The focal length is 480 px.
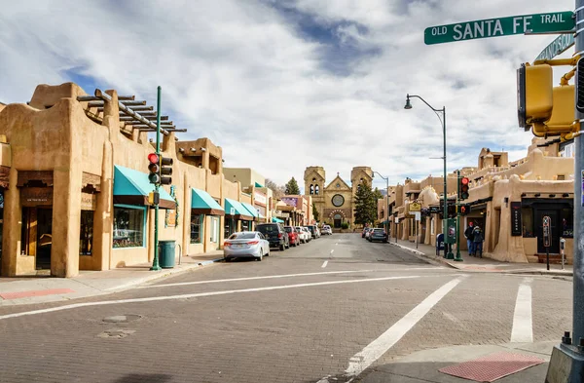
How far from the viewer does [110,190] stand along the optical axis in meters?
16.9

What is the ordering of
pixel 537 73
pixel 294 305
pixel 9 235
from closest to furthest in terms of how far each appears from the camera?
pixel 537 73
pixel 294 305
pixel 9 235

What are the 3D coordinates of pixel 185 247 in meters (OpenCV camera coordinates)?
(-5.43, 2.83, 24.44)

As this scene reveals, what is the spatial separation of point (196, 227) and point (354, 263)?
9753mm

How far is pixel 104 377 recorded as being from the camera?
5496mm

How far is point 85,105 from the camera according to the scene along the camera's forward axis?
1917cm

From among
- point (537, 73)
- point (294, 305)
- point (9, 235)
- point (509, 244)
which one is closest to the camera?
point (537, 73)

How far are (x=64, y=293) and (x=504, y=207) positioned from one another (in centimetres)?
1991

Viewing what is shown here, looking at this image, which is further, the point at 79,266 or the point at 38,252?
the point at 38,252

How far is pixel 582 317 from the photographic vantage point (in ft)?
14.5

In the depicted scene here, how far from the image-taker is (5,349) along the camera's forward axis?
21.6ft

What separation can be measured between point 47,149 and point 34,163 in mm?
580

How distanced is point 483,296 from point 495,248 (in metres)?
14.2

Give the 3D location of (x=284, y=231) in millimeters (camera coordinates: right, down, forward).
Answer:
(-511, 2793, 33562)

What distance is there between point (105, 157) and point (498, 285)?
13422 millimetres

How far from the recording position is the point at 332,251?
30516 mm

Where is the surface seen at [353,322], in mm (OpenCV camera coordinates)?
(1115, 2352, 8648)

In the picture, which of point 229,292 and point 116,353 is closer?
point 116,353

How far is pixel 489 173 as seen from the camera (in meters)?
36.4

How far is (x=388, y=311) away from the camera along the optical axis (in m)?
9.70

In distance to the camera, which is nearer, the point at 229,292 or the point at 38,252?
the point at 229,292

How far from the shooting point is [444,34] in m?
5.27

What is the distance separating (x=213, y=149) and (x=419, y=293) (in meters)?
21.2
